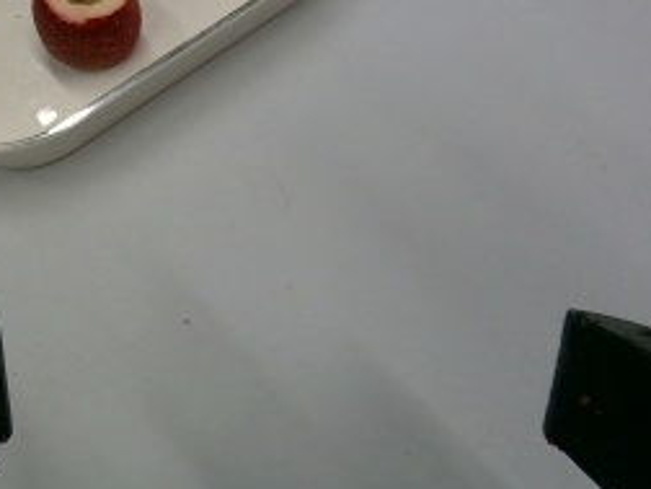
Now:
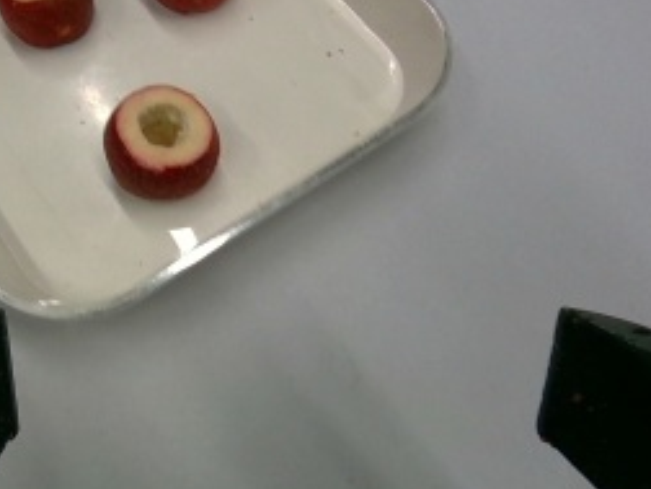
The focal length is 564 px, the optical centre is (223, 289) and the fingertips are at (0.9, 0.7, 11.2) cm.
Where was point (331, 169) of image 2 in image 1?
[240, 8]
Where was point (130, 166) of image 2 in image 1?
[54, 24]
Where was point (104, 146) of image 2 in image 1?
[32, 13]
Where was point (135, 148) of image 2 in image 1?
[57, 6]
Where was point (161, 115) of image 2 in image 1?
out of view
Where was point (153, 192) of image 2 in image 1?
[82, 57]
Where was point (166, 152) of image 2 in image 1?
[87, 8]
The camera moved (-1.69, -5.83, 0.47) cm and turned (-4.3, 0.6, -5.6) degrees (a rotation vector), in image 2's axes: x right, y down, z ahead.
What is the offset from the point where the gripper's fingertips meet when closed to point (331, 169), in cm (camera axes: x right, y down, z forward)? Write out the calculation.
Match in image 1: (240, 8)
Lens distortion: small
With the camera's turn undone = (240, 8) rotated by (4.3, -0.6, 5.6) degrees = (265, -44)
Parallax in y = -44 − 169 = -213 px
Pixels from centre = -44 − 289 = -333 px
Depth = (focal length × move down − pixels from centre × move ahead) / parallax = (564 × (-5.83) − (-333) × 0.47) / (-213) = (-3288.12 − (-156.51)) / (-213) = -3131.61 / (-213) = 14.7 cm
Right of the camera = (x − centre x) × depth / focal length = (331 − 223) × 14.7 / 564 = 2.8 cm
Down from the camera = (y − centre y) × depth / focal length = (169 − 289) × 14.7 / 564 = -3.1 cm
From the fingertips = (right, down, depth) − fingertips = (2.8, -3.1, 14.7) − (0.9, 0.7, 11.2) = (1.9, -3.8, 3.5) cm
Between the fingers? no
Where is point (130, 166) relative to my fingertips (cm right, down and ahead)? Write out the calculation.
Match in image 1: (54, 24)
Lens distortion: small
With the camera's turn undone = (54, 24) rotated by (4.3, -0.6, 5.6) degrees = (71, -47)
Parallax in y = -47 − 166 = -213 px
Pixels from centre = -47 − 289 = -336 px
Depth = (focal length × move down − pixels from centre × move ahead) / parallax = (564 × (-5.83) − (-336) × 0.47) / (-213) = (-3288.12 − (-157.92)) / (-213) = -3130.2 / (-213) = 14.7 cm
Right of the camera = (x − centre x) × depth / focal length = (130 − 223) × 14.7 / 564 = -2.4 cm
Down from the camera = (y − centre y) × depth / focal length = (166 − 289) × 14.7 / 564 = -3.2 cm
From the fingertips = (right, down, depth) − fingertips = (-2.4, -3.2, 14.7) − (0.9, 0.7, 11.2) = (-3.3, -3.9, 3.5) cm
Between the fingers? no
